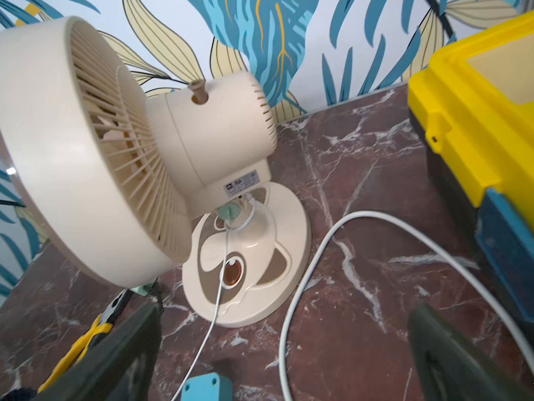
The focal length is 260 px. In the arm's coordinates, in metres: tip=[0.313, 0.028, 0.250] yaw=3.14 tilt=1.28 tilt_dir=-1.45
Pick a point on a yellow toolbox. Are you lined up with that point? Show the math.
Yellow toolbox: at (532, 102)
Going straight down, the gripper lands at: (378, 400)
Offset right in the picture ≈ 0.159 m
Offset up in the picture ≈ 0.120 m
Picture right, in the arm's axes = (cos(yaw), sin(yaw)) = (cos(3.14), sin(3.14)) = (-1.000, 0.002)
Picture up, in the arm's axes = (-sin(yaw), cos(yaw)) = (-0.002, -1.000)
Move = offset right × picture right + offset up × picture up = 0.159 × (-1.000, 0.002) + 0.120 × (-0.002, -1.000) = (-0.159, -0.120) m
New position = tip + move = (0.313, 0.028) + (-0.159, -0.120) = (0.154, -0.092) m
Distance to move = √((-0.159)² + (-0.120)²) = 0.199 m
Lined up (within 0.02 m)? 0.199 ≥ 0.02, so no
